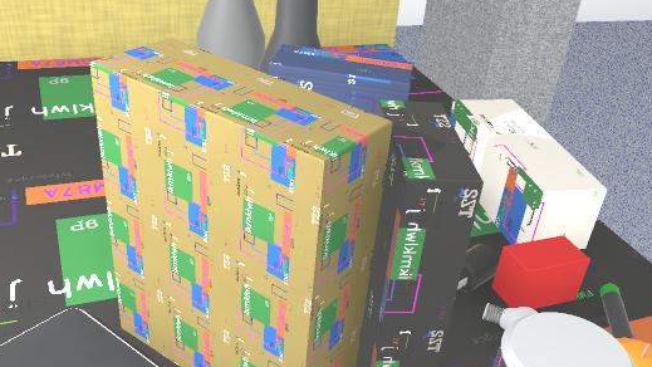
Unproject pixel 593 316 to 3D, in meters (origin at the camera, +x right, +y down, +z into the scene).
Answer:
(0.215, 0.107, 0.535)

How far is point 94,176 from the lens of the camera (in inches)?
25.74

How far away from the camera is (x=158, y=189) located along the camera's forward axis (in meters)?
0.389

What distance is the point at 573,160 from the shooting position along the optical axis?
624mm

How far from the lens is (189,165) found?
1.196 feet

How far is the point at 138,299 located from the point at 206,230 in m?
0.107

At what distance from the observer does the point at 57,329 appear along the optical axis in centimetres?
46.5

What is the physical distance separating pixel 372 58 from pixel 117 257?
0.214 metres

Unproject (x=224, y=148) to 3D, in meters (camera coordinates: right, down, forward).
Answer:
(-0.051, -0.017, 0.343)

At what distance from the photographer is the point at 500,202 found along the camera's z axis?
24.71 inches

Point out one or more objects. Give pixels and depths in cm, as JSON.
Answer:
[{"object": "block", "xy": [540, 273], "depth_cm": 51.5}, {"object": "box", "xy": [415, 262], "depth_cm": 35.7}]

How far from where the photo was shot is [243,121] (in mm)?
334

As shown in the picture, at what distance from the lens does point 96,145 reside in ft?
2.316
